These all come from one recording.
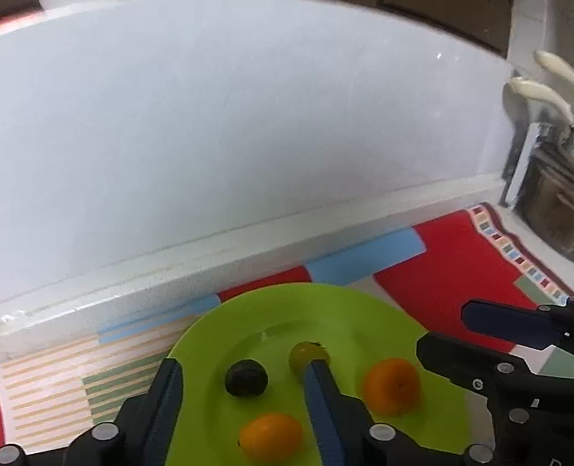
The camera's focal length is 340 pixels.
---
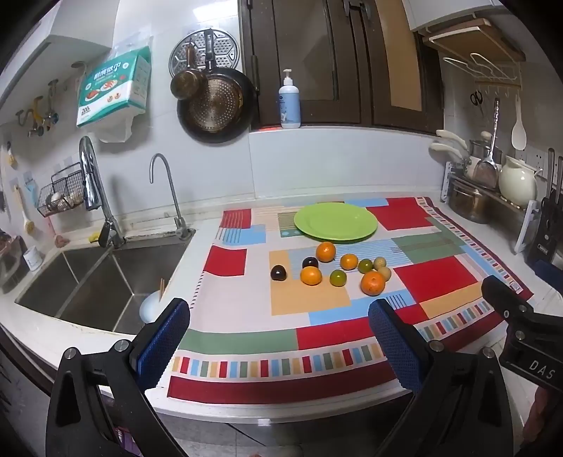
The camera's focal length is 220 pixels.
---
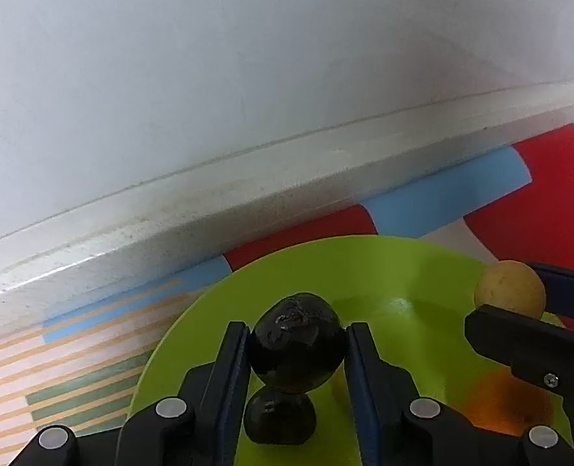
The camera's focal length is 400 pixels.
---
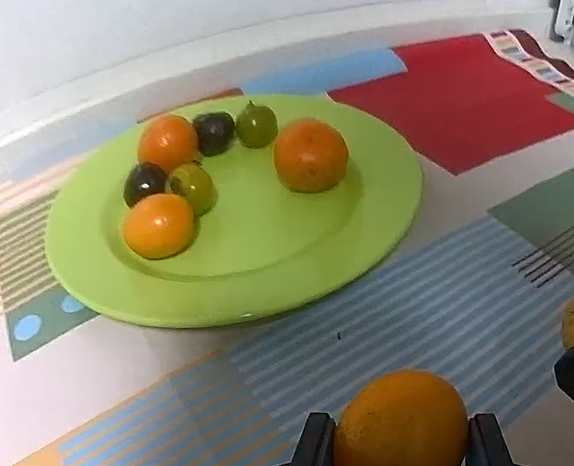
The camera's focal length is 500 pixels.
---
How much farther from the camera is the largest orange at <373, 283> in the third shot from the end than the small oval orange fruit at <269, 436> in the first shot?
5.9 inches
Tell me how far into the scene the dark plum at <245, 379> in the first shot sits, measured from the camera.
about 8.0 inches
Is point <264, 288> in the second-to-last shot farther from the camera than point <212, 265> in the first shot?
nope
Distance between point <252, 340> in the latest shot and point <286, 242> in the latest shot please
about 2.4 inches
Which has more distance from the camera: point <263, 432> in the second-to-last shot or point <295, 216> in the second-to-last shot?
point <295, 216> in the second-to-last shot
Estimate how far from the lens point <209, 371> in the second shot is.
about 9.1 inches
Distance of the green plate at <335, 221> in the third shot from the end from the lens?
about 22.1 inches
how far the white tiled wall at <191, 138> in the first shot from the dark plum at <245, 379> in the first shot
about 6.4 inches
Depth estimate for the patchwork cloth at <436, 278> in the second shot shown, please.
about 13.3 inches
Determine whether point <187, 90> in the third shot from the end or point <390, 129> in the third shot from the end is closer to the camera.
point <187, 90> in the third shot from the end
